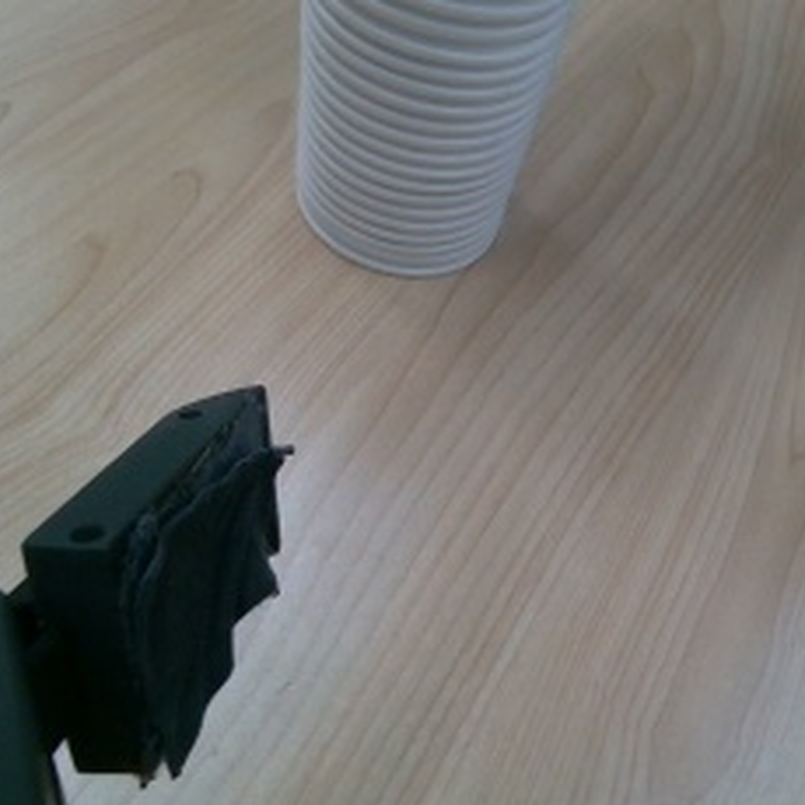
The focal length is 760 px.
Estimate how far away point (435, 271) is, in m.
0.25
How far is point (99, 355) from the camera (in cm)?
21.4
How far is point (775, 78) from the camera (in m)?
0.37
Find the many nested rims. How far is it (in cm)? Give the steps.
Position in the image: (418, 141)
Edge pixels: (299, 138), (530, 138)
Size in pixels = 530 − 299 = 231 px
Real size ≈ 6.9 cm
Depth = focal length × real size ÷ size in pixels = 760 × 6.9 ÷ 231 = 22.7 cm
